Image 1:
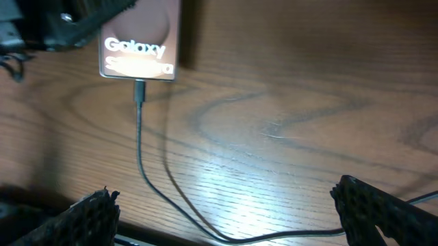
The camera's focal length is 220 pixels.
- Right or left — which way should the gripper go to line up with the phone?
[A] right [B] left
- B
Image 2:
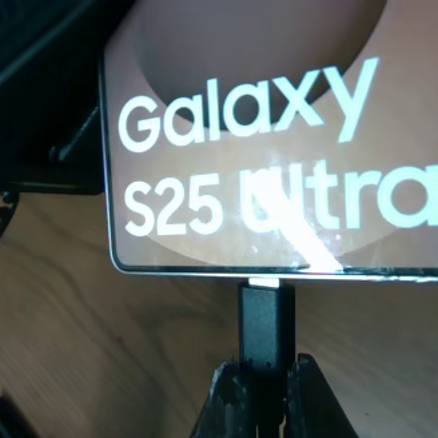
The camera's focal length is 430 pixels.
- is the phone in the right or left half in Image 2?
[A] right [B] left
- A
